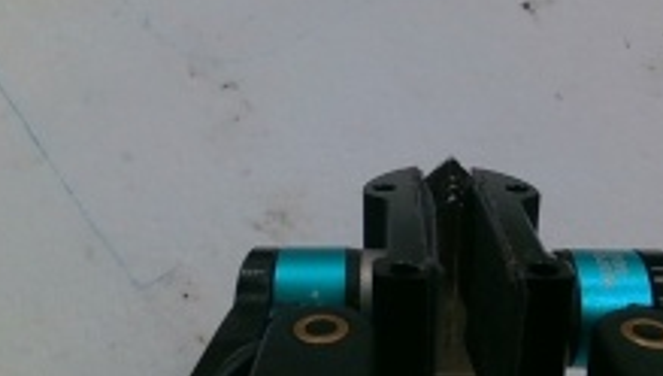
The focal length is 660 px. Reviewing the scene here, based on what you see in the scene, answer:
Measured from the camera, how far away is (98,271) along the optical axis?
191 millimetres

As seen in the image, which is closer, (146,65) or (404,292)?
(404,292)

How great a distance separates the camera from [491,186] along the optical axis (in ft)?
0.342

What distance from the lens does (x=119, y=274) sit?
190 mm

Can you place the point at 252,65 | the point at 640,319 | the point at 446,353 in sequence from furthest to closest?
the point at 252,65 → the point at 446,353 → the point at 640,319

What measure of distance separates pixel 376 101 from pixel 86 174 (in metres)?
0.095

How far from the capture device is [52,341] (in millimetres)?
181

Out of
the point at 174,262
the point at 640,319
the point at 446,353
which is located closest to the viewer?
the point at 640,319

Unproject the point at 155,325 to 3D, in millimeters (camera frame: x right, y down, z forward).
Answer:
(-47, 37, 182)

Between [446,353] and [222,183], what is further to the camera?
[222,183]

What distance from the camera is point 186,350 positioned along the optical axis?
178 millimetres

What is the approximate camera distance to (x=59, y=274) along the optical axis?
7.53 inches

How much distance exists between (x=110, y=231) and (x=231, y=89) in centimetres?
6.2

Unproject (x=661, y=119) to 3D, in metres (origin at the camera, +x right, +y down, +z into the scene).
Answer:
(0.111, -0.023, 0.214)

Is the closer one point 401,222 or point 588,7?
point 401,222

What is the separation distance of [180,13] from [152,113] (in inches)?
1.83

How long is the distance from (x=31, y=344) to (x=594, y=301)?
0.503 ft

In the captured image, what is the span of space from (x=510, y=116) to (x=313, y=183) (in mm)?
70

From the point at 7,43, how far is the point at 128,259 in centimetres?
10.1

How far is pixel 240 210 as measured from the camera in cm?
20.0

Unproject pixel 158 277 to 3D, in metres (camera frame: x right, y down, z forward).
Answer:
(-0.048, 0.025, 0.189)

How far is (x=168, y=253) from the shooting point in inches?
7.62

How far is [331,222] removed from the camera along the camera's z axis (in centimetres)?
19.7
